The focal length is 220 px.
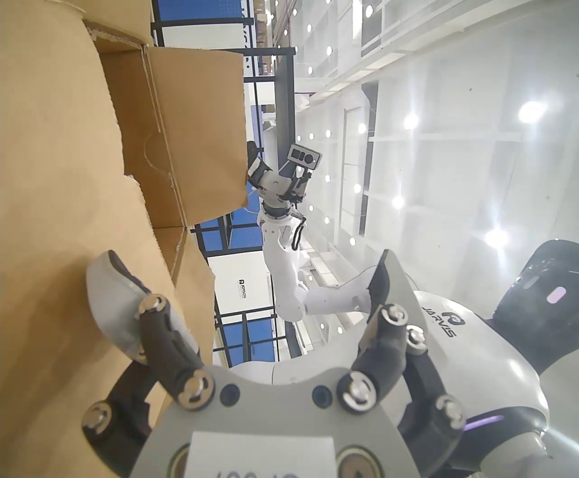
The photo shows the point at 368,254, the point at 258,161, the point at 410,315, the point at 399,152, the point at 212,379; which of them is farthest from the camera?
the point at 368,254

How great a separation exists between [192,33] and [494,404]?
340.0 cm

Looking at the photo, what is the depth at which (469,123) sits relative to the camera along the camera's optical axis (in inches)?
127.89

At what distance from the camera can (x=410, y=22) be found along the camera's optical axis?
3121 mm

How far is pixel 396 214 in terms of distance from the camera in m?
4.638

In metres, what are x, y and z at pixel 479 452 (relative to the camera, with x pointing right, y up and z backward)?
(0.286, -0.295, -0.260)

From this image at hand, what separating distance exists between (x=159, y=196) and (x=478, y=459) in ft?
1.907

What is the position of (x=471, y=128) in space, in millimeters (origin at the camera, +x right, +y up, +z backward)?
(3124, 1835, -3248)

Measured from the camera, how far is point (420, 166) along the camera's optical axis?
13.139 feet

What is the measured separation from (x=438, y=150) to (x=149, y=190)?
15.921 ft

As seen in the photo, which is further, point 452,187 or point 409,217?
point 409,217

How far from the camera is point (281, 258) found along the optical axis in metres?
0.557

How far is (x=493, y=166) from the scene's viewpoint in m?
3.178

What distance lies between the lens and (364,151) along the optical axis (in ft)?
16.096

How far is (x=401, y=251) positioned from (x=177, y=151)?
532.3 cm

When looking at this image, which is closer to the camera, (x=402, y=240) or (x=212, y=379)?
(x=212, y=379)

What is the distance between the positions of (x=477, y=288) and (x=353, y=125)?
414.3cm

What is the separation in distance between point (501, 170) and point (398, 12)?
306.1 centimetres

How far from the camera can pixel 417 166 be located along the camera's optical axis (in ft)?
13.293

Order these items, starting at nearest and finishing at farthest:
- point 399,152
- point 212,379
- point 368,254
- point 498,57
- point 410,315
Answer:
point 212,379 < point 410,315 < point 498,57 < point 399,152 < point 368,254

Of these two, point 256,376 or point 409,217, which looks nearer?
point 256,376

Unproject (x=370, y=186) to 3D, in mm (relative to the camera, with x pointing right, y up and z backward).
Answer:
(2213, 1327, -5082)

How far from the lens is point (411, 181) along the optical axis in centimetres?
416.6
